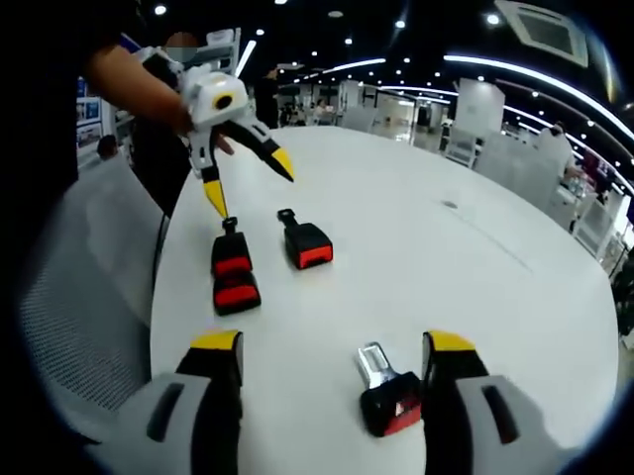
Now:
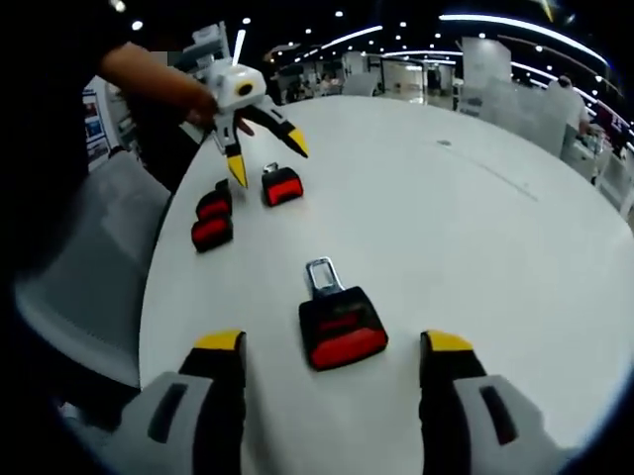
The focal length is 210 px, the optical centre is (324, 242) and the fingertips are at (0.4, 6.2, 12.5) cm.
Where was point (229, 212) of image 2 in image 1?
[250, 270]
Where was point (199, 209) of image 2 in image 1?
[215, 261]
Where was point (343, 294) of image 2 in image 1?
[399, 379]
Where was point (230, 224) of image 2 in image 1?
[256, 286]
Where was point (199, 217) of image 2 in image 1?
[216, 272]
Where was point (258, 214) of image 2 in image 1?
[283, 276]
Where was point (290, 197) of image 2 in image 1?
[318, 262]
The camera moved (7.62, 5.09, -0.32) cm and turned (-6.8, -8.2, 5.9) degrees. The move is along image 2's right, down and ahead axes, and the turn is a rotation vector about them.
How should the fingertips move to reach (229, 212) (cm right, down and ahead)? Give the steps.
In image 1: (250, 270)
Lens distortion: too large to triangulate
Depth ~ 26.1 cm
Right of the camera ~ -12.9 cm
Down from the camera ~ -4.1 cm
Offset = (right, down, depth) - fingertips = (-12.9, -4.1, 26.1) - (0.4, 6.2, 12.5) = (-13.3, -10.3, 13.6) cm
Between the fingers? no
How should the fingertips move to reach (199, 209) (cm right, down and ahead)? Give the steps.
In image 1: (215, 261)
Lens distortion: too large to triangulate
Depth ~ 24.6 cm
Right of the camera ~ -17.0 cm
Down from the camera ~ -4.6 cm
Offset = (right, down, depth) - fingertips = (-17.0, -4.6, 24.6) - (0.4, 6.2, 12.5) = (-17.4, -10.8, 12.1) cm
Between the fingers? no
